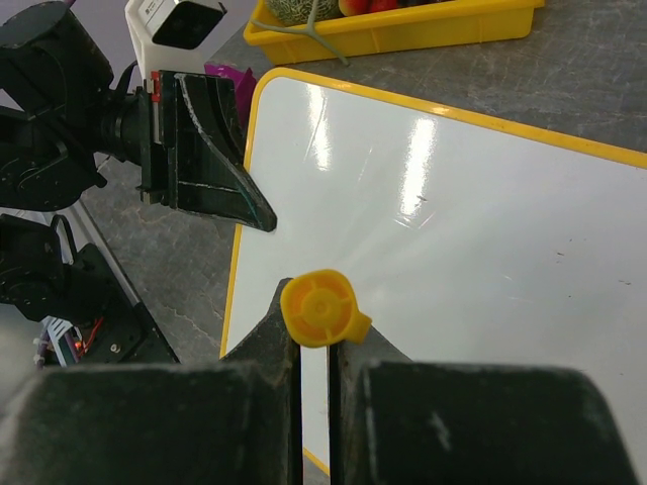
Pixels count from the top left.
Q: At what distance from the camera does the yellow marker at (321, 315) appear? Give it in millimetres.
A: 88 millimetres.
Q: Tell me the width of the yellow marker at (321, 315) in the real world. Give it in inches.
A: Just about 0.6 inches.
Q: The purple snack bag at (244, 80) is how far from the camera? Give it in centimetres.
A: 52.9 centimetres from the camera.
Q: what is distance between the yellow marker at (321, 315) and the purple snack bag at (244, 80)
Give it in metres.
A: I get 0.511 metres.
